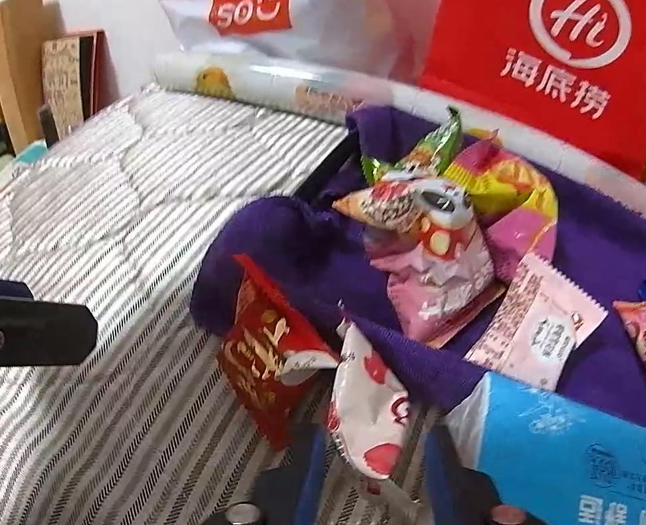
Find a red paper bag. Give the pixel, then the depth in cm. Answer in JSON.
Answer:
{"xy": [580, 34], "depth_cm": 24.7}

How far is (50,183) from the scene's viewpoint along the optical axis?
0.284 metres

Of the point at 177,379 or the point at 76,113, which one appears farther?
the point at 76,113

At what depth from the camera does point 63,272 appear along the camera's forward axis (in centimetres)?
22.0

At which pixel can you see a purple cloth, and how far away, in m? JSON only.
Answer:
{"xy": [633, 254], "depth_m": 0.259}

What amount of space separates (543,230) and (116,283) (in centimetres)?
23.6

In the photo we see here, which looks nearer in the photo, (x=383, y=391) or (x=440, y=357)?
(x=383, y=391)

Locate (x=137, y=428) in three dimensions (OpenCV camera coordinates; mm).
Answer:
(-86, 70, 160)

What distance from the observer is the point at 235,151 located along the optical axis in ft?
1.031

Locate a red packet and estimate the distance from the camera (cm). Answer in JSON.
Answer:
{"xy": [268, 360], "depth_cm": 13.8}

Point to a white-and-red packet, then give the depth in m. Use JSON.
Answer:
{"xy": [374, 413], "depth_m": 0.120}

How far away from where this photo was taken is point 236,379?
0.523 ft

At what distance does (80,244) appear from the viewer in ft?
0.777

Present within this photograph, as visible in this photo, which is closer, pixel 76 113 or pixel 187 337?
pixel 187 337

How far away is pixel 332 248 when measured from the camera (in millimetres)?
233

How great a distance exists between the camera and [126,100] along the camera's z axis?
386mm

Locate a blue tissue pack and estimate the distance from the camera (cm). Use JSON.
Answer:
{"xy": [607, 466], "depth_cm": 9.9}

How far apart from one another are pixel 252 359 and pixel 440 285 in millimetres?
93

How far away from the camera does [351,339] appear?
0.429 ft

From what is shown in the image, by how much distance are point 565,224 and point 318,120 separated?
0.750ft

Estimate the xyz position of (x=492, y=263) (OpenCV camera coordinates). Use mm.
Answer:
(92, -1, 211)

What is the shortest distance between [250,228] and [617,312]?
237 millimetres
